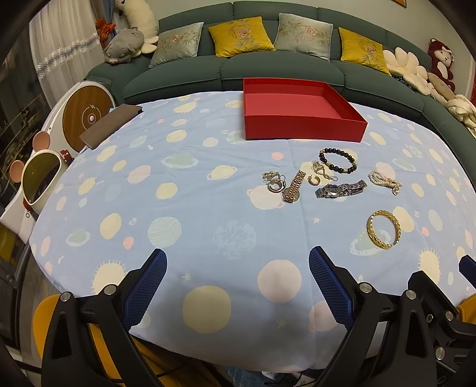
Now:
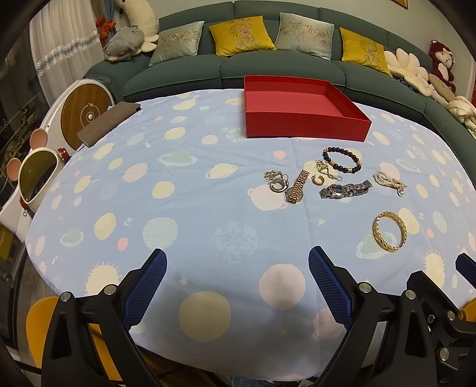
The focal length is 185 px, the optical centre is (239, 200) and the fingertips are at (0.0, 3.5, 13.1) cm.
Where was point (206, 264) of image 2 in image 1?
[208, 260]
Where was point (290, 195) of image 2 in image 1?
[287, 195]
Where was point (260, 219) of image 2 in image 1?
[258, 218]
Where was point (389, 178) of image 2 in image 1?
[384, 178]
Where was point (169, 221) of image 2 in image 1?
[173, 221]
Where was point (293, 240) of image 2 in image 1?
[289, 237]
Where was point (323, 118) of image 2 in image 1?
[320, 120]
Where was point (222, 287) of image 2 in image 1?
[222, 281]
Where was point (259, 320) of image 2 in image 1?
[257, 312]
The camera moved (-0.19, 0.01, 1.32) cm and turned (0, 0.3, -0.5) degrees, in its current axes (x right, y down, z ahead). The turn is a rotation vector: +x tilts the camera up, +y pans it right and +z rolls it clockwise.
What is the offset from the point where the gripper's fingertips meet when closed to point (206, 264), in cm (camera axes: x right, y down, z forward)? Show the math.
In image 1: (208, 260)
Lens distortion: small
With the camera's turn undone = (208, 260) rotated by (0, -0.3, 0.5) degrees = (206, 260)
Parallax in y = 260 - 264 = -4 px, too small to triangulate
Estimated depth ≈ 18.2 cm
Right of the camera ≈ -3.3 cm
Down from the camera ≈ 6.7 cm
From the fingertips = (right, down, depth) - fingertips = (-3.3, 6.7, 18.2) - (0.0, 3.5, 13.1) = (-3.3, 3.2, 5.1) cm
Between the fingers? no
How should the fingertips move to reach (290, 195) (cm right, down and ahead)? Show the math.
In image 1: (287, 195)
Lens distortion: small
With the camera's turn undone = (287, 195) rotated by (0, -0.3, 0.5) degrees = (286, 195)
Parallax in x = 286 - 290 = -4 px, too small to triangulate
Estimated depth ≈ 22.1 cm
Right of the camera ≈ 6.3 cm
Down from the camera ≈ -0.5 cm
From the fingertips = (right, down, depth) - fingertips = (6.3, -0.5, 22.1) - (0.0, 3.5, 13.1) = (6.3, -4.0, 9.0) cm
Between the fingers? no
